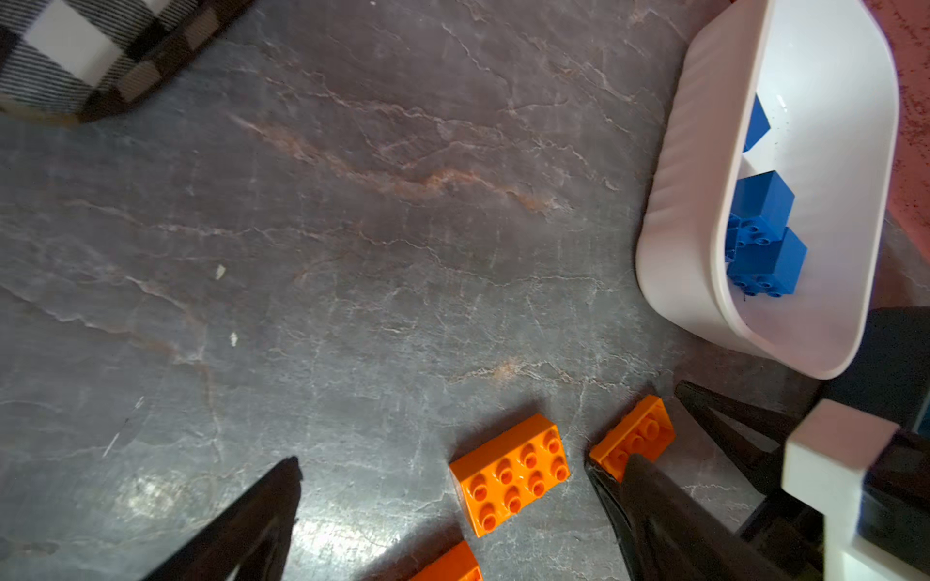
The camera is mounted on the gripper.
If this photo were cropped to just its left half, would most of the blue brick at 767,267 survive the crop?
No.
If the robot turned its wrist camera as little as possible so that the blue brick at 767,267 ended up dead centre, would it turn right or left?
Right.
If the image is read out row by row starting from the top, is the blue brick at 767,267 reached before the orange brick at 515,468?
Yes.
